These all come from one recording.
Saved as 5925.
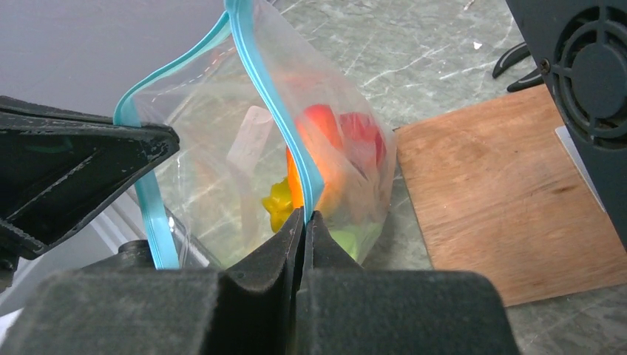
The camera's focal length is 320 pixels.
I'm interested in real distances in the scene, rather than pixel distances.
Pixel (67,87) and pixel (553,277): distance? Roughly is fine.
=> roughly 0.62 metres
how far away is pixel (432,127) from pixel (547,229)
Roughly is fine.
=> roughly 0.16 metres
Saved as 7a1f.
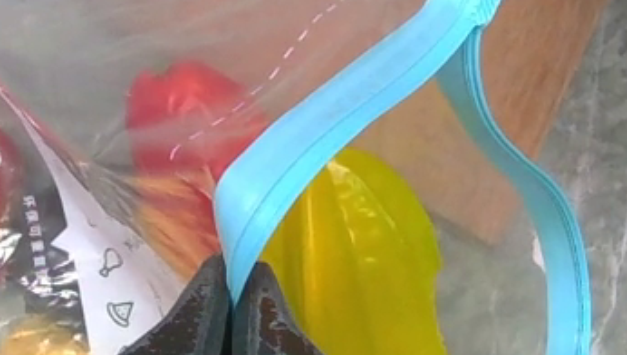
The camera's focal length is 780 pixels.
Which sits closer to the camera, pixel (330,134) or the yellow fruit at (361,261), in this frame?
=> pixel (330,134)
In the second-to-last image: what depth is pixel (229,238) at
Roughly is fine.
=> roughly 0.42 metres
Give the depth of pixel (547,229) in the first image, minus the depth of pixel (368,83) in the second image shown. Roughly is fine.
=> 0.18 metres
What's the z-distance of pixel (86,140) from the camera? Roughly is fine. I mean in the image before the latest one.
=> roughly 0.16 metres
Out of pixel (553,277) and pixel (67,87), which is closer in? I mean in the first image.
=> pixel (553,277)
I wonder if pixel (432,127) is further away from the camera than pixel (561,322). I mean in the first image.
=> yep
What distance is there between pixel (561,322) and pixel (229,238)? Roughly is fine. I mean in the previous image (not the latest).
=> roughly 0.37 metres
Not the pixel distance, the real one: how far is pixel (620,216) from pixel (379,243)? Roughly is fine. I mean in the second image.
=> roughly 0.23 metres
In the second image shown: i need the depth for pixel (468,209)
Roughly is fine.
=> roughly 0.37 metres
